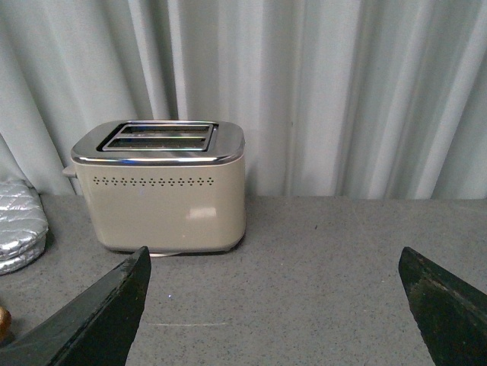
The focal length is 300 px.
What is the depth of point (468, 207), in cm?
62.1
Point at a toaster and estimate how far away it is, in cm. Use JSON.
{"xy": [161, 185], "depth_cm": 41.9}
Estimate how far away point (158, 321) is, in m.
0.393
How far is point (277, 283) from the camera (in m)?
0.449
